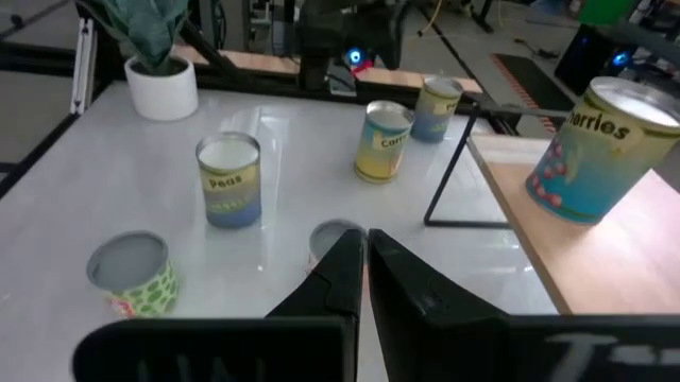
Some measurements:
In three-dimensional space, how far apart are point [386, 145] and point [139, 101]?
38.5 cm
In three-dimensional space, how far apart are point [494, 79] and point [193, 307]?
316.1 cm
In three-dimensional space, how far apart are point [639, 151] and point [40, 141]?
66.5 cm
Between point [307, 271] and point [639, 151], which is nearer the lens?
point [639, 151]
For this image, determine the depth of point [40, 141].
47.7 cm
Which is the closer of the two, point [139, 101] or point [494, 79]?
point [139, 101]
